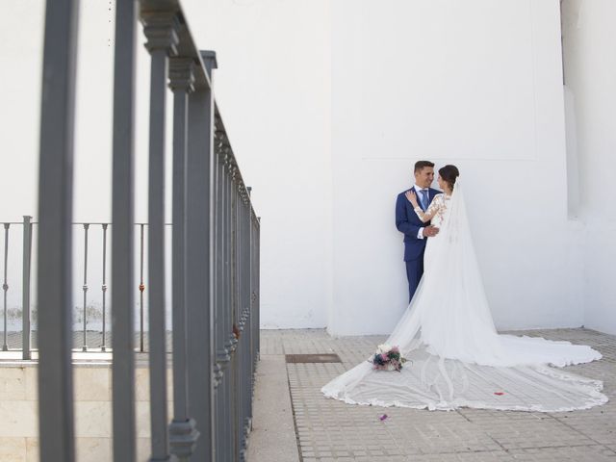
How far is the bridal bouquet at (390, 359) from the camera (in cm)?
397.5
